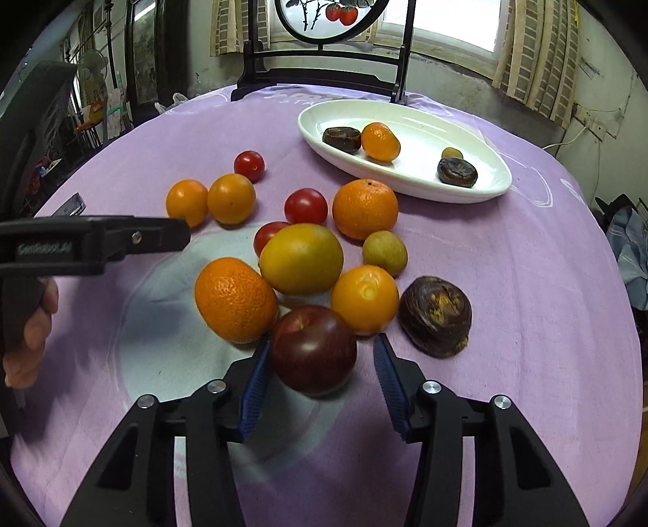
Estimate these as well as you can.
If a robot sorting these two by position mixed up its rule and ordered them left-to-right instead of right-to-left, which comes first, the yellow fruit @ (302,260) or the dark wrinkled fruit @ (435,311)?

The yellow fruit

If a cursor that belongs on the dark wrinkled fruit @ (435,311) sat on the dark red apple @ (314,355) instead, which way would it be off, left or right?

Left

